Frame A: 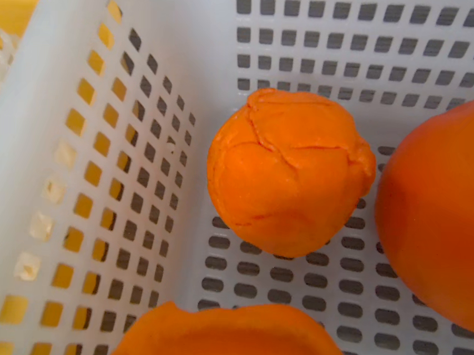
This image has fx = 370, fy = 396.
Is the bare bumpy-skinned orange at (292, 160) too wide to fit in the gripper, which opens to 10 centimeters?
No
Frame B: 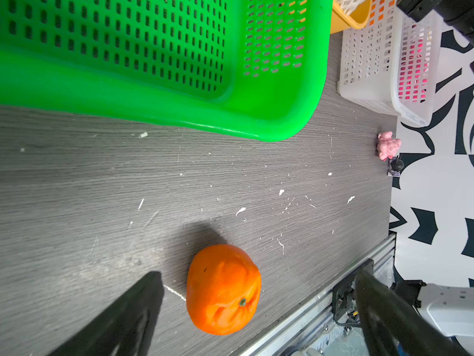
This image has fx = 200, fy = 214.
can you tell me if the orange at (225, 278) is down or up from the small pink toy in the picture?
Down
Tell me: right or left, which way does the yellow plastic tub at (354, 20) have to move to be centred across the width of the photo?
Left
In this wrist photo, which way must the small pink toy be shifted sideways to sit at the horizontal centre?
Left
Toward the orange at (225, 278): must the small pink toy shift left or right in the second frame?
Left
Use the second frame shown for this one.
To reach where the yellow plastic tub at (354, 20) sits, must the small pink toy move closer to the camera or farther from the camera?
Closer
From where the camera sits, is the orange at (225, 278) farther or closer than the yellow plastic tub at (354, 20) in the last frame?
Closer
